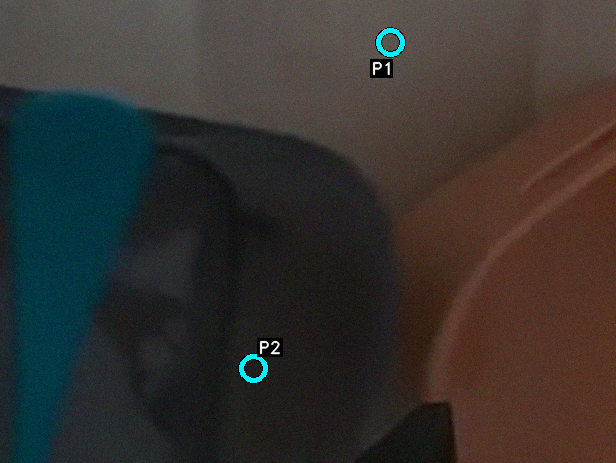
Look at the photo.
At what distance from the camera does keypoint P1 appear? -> About 9.6 in.
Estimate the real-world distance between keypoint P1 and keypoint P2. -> About 3.7 in.
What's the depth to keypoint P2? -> About 9.7 in.
